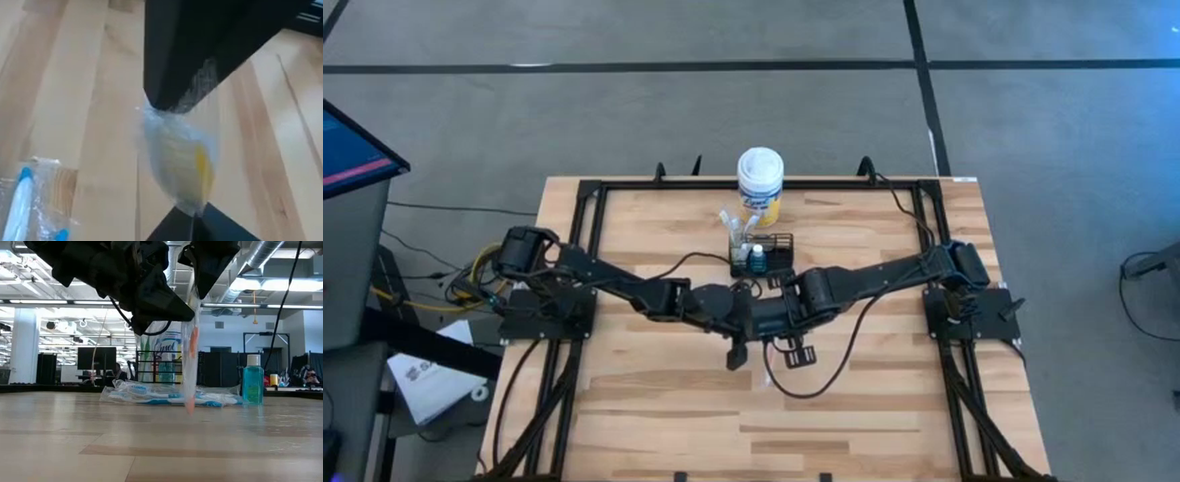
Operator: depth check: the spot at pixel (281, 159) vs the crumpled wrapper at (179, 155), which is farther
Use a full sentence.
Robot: When the spot at pixel (281, 159) and the crumpled wrapper at (179, 155) are compared by camera distance, the farther is the spot at pixel (281, 159).
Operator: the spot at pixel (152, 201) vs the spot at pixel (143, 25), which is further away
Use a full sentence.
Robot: From the camera's viewpoint, the farther of the spot at pixel (152, 201) and the spot at pixel (143, 25) is the spot at pixel (143, 25).
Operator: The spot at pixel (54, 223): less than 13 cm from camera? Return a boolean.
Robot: false
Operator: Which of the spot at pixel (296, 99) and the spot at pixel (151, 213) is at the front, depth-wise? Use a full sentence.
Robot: The nearer to the camera, of the spot at pixel (296, 99) and the spot at pixel (151, 213), is the spot at pixel (151, 213).
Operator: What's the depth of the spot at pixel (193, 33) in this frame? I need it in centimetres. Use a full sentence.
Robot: The range from the camera to the spot at pixel (193, 33) is 7.0 cm.
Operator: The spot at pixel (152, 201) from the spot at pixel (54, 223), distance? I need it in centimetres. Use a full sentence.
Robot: As the crow flies, the spot at pixel (152, 201) to the spot at pixel (54, 223) is 7.0 cm.
